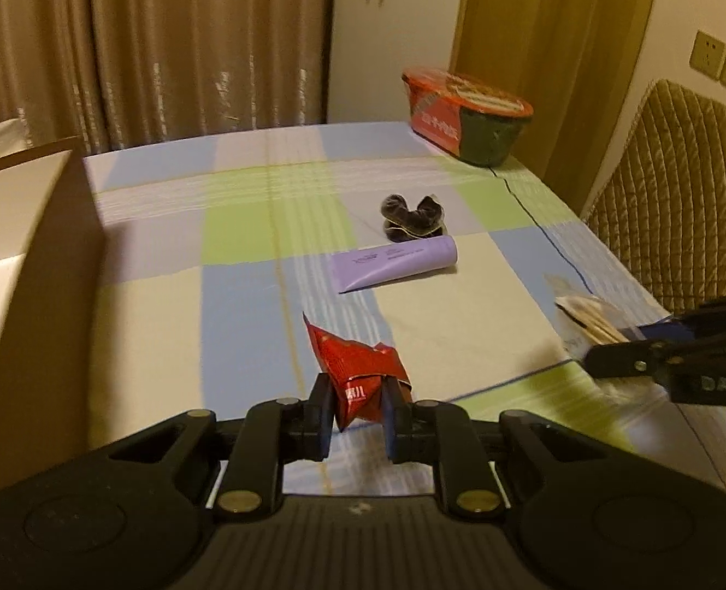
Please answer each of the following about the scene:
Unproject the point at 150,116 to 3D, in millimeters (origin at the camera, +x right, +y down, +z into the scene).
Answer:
(-764, -638, 1219)

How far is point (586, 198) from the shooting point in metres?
0.947

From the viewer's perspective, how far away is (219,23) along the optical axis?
1.070m

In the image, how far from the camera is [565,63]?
64.4 centimetres

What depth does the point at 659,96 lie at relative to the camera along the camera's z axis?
60.3cm

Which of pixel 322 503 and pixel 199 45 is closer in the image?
pixel 322 503

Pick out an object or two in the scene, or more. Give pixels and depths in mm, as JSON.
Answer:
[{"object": "brown open-topped box", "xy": [48, 265], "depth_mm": 205}, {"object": "crumpled red foil snack packet", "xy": [358, 368], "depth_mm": 147}, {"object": "checked tablecloth", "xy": [147, 330], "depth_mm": 290}, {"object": "lilac plastic tube", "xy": [393, 265], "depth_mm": 345}]

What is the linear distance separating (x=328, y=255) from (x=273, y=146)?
0.763 ft

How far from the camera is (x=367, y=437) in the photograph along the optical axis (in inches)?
9.93

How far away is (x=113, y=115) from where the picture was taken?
3.671 ft

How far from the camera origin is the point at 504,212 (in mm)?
451

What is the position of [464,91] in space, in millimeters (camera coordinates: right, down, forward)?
(136, -272, 485)

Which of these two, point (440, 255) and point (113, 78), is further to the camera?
point (113, 78)

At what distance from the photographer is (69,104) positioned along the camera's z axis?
103.4 cm

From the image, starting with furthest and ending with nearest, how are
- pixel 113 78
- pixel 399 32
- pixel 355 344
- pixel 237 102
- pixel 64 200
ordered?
pixel 237 102 > pixel 113 78 > pixel 399 32 > pixel 64 200 > pixel 355 344

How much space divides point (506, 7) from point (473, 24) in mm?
75

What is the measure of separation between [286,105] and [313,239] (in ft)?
3.856

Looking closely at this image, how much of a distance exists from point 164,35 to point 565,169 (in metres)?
1.286
